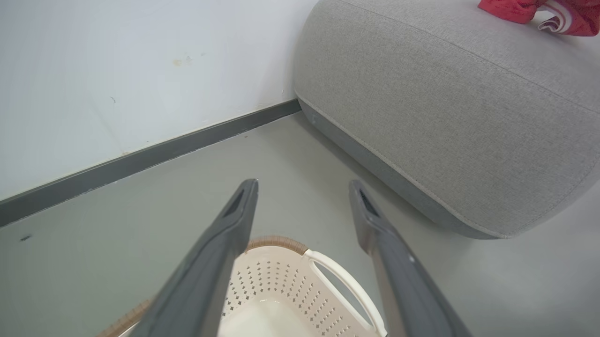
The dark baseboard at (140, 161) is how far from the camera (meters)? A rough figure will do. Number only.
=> 0.47
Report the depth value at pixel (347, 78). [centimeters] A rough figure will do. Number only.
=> 42
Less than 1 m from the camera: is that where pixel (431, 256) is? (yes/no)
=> Yes
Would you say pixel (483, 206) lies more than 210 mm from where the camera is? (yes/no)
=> Yes
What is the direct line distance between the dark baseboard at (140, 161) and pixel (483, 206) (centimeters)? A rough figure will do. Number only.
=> 64
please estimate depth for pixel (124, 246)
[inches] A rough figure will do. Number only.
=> 15
